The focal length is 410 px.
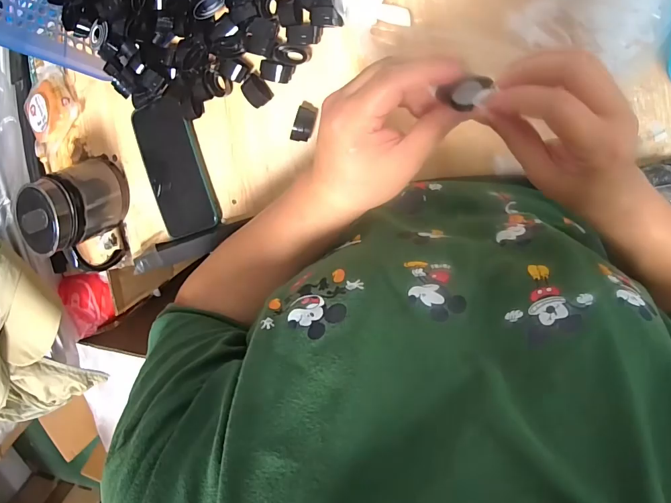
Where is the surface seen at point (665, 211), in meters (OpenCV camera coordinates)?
(0.229, -0.026, 0.220)

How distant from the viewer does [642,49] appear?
0.28 meters

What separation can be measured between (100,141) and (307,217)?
0.35 m

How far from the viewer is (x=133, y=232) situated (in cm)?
49.1

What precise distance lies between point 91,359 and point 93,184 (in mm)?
575

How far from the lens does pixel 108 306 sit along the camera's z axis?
23.13 inches

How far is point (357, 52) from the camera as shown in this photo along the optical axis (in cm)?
35.8

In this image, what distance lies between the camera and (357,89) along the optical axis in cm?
22.6

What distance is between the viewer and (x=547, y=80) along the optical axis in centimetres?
18.1

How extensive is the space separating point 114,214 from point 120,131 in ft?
0.34

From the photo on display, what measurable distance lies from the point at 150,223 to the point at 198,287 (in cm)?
19.8

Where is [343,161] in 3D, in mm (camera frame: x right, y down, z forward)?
(4, -55, 247)

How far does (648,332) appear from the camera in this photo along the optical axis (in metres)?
0.18

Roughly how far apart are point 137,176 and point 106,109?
0.10m

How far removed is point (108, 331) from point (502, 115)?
2.139 ft

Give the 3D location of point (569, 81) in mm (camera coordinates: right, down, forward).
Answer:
(117, -87, 172)

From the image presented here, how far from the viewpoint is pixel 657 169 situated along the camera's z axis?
319 millimetres

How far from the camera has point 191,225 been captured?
0.45 m
